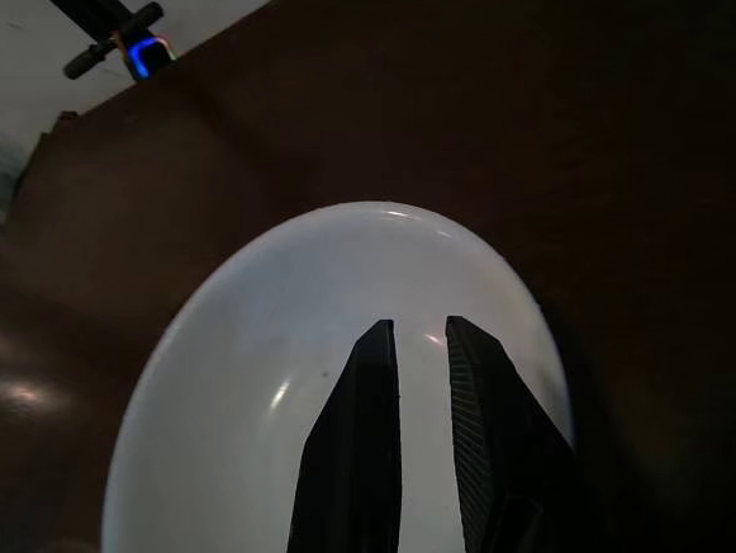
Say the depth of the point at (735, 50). roughly 6.8 inches
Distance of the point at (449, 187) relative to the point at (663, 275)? roughly 3.4 inches
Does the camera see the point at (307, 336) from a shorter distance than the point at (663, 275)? no
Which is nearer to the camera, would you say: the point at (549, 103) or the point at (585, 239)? the point at (585, 239)
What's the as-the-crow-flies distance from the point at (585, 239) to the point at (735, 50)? roughly 3.2 inches
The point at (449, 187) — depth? roughly 8.3 inches
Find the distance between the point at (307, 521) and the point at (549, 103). roughly 7.4 inches
